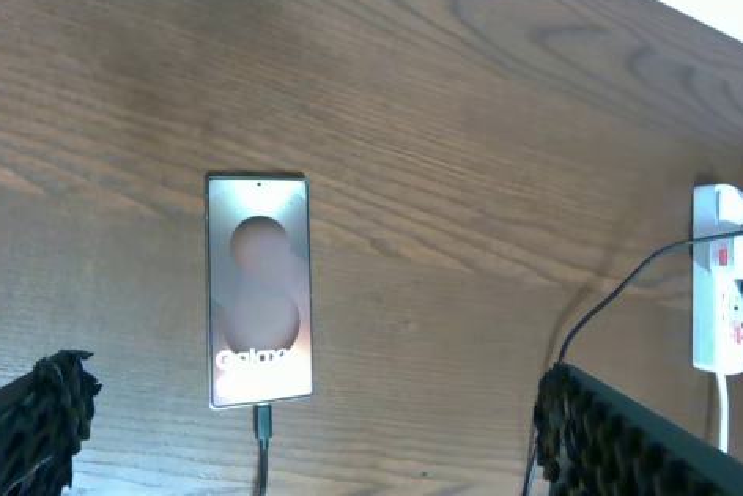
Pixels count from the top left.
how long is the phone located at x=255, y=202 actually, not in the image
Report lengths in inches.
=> 6.5 in
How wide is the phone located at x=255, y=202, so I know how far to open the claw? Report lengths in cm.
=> 7.8 cm
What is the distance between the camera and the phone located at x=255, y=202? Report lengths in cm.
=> 37.6 cm
